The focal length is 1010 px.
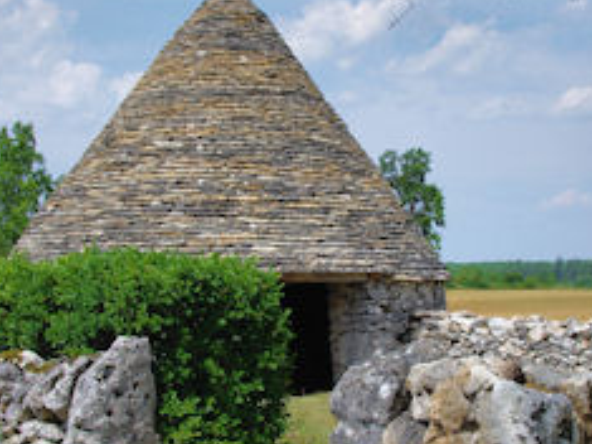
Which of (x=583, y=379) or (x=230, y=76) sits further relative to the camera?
(x=230, y=76)

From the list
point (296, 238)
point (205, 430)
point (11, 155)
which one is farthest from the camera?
point (11, 155)

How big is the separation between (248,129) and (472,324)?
4.68m

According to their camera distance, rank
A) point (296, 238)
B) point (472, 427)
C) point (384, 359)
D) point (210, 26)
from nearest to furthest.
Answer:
point (472, 427) < point (384, 359) < point (296, 238) < point (210, 26)

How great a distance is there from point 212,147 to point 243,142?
484 millimetres

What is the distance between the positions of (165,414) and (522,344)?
915 cm

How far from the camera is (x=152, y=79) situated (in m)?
17.4

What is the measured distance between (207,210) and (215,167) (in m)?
0.91

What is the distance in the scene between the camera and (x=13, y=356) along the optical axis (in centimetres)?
843

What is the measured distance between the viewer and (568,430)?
4.42 m

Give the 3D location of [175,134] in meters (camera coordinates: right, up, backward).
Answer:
(-1.92, 1.39, -16.17)

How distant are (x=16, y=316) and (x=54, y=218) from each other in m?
7.17

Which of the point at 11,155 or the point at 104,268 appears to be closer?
the point at 104,268

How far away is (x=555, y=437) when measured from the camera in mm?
4361

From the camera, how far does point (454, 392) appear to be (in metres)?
4.68

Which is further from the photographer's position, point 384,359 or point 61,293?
point 61,293

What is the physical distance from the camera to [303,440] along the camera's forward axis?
37.8ft

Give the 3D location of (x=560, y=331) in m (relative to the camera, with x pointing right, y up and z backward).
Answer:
(4.10, -1.70, -15.48)

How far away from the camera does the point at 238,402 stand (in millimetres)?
8119

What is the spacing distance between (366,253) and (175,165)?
3271 mm

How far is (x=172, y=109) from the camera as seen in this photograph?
1662cm

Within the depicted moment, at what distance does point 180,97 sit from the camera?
54.9 ft

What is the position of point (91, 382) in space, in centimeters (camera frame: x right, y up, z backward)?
(-149, -117, -748)
